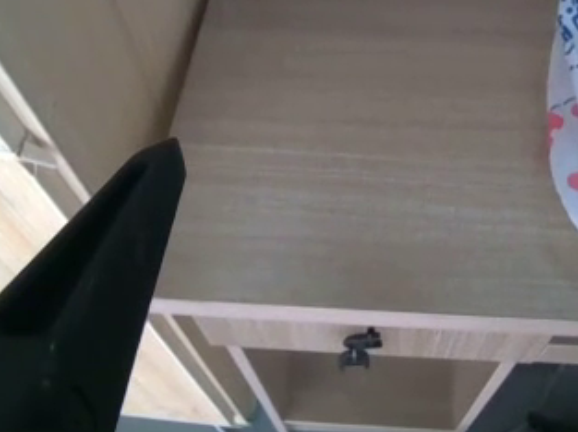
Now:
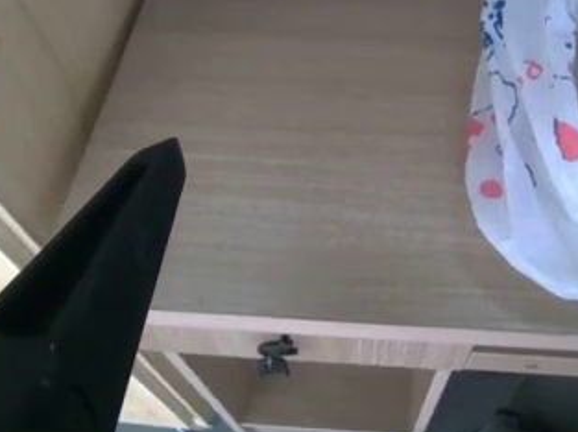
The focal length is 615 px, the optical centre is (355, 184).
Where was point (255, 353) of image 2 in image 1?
[336, 346]
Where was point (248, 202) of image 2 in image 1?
[331, 196]
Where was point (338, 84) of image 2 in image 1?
[410, 79]
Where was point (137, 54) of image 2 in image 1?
[207, 51]
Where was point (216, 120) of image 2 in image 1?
[292, 116]
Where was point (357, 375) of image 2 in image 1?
[397, 372]
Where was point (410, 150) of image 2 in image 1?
[487, 144]
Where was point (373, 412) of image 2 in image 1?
[415, 409]
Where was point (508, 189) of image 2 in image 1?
out of view
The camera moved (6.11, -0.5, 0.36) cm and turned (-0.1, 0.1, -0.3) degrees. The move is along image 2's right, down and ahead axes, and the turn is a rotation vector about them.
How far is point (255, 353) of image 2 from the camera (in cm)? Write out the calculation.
In image 1: (336, 346)
Lens distortion: small
Corrected for the turn = (336, 346) rotated by (0.1, -0.1, 0.3) degrees = (334, 345)
Parallax in x = 334 - 255 = 79 px
Pixels from centre = 334 - 355 = -21 px
Depth = (focal length * move right - pixels from centre * move ahead) / parallax = (615 * 6.11 - (-21) * 0.36) / 79 = (3757.65 - (-7.56)) / 79 = 3765.21 / 79 = 47.7 cm
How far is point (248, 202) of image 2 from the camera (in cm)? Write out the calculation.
In image 1: (331, 196)
Lens distortion: small
Corrected for the turn = (331, 196) rotated by (0.1, -0.1, 0.3) degrees = (330, 195)
Parallax in x = 330 - 248 = 82 px
Pixels from centre = 330 - 355 = -25 px
Depth = (focal length * move right - pixels from centre * move ahead) / parallax = (615 * 6.11 - (-25) * 0.36) / 82 = (3757.65 - (-9)) / 82 = 3766.65 / 82 = 45.9 cm
